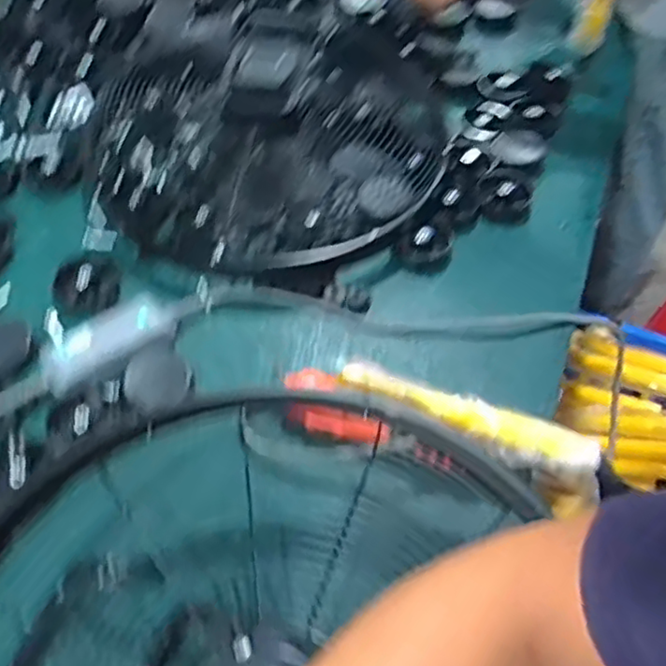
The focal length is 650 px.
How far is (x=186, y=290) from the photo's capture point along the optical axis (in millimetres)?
701

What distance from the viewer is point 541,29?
1003 mm

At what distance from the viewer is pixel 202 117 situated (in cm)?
82.8

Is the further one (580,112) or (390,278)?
(580,112)

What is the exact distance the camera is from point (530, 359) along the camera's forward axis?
2.606 feet

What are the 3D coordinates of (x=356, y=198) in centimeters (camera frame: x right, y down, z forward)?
(2.8, -15.6, 76.0)

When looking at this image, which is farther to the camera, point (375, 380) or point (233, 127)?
point (233, 127)

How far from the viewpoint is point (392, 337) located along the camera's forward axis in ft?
2.239

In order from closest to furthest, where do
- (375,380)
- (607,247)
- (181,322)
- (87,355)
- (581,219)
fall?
(375,380) < (87,355) < (181,322) < (581,219) < (607,247)

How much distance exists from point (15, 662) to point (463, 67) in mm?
870

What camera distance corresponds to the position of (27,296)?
0.686 metres

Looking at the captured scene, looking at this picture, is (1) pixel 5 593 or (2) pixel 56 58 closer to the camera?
(1) pixel 5 593

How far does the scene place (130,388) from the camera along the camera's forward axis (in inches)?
23.87

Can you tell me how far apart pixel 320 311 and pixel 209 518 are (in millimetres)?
241

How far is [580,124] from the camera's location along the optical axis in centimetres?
86.9

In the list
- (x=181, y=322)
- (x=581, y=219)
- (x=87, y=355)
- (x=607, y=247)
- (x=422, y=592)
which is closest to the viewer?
(x=422, y=592)

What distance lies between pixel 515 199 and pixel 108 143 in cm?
50.5

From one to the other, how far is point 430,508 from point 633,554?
25.6 centimetres

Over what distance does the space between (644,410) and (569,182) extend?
0.313 metres

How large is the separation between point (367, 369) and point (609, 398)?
527 millimetres

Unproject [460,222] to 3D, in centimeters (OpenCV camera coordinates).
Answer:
(14.9, -12.9, 76.1)

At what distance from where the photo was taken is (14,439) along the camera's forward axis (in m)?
0.581

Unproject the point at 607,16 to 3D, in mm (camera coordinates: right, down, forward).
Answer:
(386, -446, 921)
